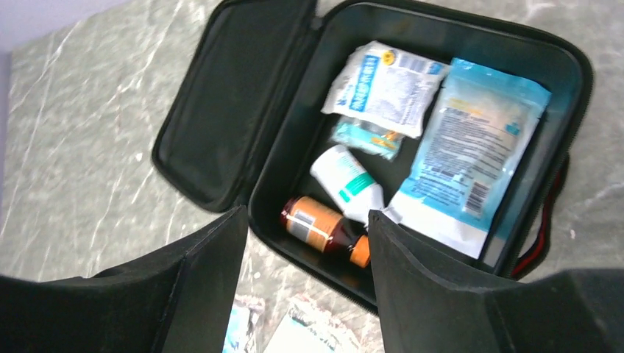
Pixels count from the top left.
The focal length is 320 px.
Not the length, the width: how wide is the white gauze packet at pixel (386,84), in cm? 10.2 centimeters
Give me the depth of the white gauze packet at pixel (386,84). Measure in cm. 33.1 centimeters
